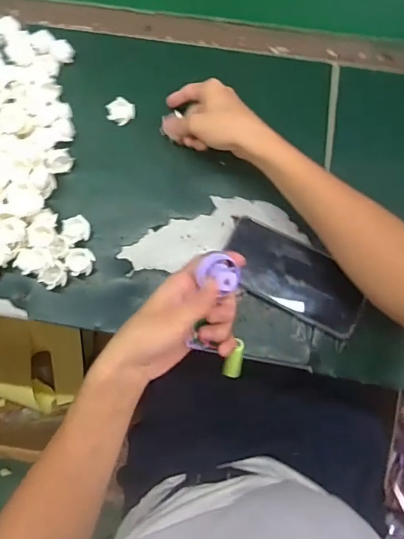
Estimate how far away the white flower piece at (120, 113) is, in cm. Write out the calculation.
Endpoints: (106, 110), (136, 110)
Real size ≈ 3.8 cm
Size in the image = 136 - 106 = 30 px
Focal length ≈ 460 px
Depth = focal length * real size / size in the image = 460 * 3.8 / 30 = 58.3 cm
